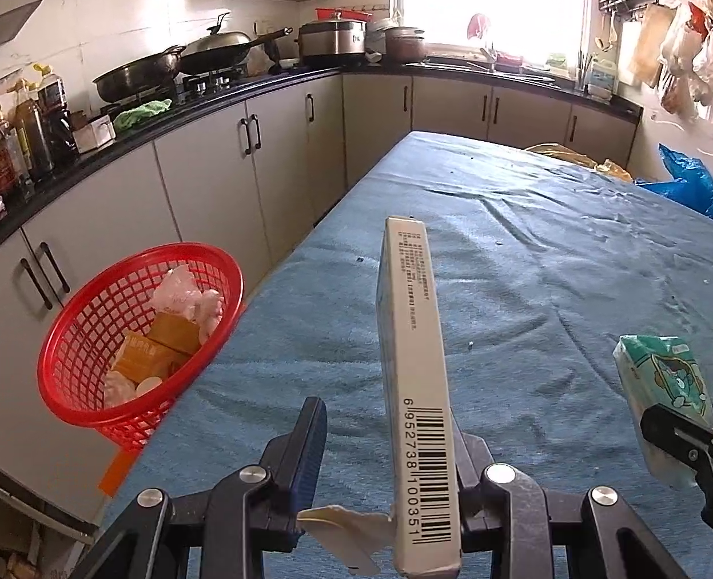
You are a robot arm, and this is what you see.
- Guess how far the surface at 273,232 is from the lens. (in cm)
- ~136.1 centimeters
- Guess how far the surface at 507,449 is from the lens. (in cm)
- ~16.0 centimeters
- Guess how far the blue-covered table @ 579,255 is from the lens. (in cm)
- ~30.2 centimeters
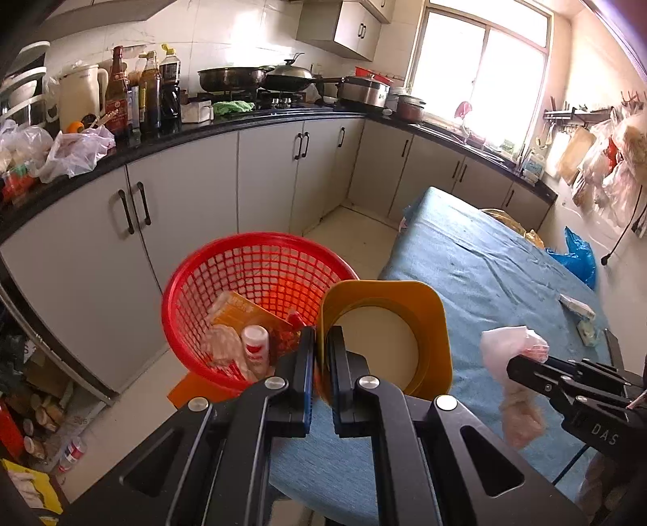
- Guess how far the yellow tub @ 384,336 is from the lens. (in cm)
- ~12.5 centimeters
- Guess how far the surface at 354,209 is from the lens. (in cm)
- ~192.0 centimeters
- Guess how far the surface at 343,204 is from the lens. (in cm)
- ~191.5 centimeters
